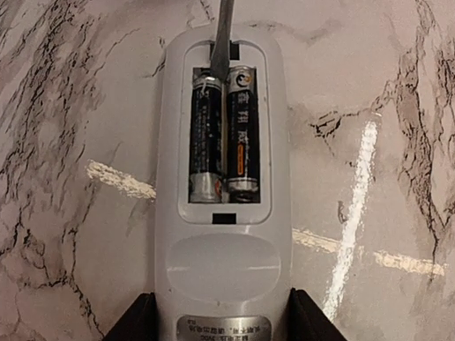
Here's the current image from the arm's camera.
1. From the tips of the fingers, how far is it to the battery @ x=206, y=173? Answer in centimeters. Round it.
From the fingertips, the distance to the battery @ x=206, y=173 comes to 5 cm.
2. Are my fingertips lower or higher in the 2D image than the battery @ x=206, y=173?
In the 2D image, the fingertips appear lower than the battery @ x=206, y=173.
